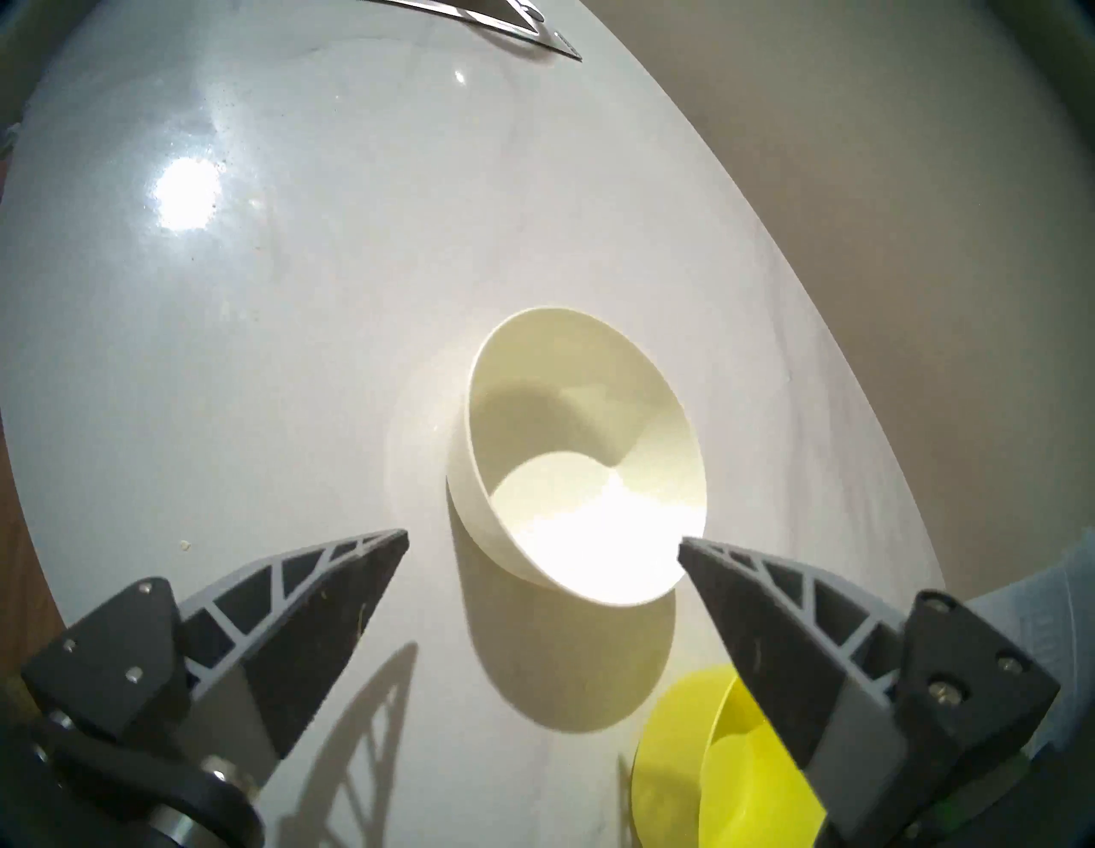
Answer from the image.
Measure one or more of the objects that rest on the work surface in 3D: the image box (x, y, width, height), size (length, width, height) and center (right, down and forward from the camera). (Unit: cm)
- white bowl: [448, 307, 258, 299]; [11.4, 11.3, 4.6]; [1.1, 1.5, 17.8] cm

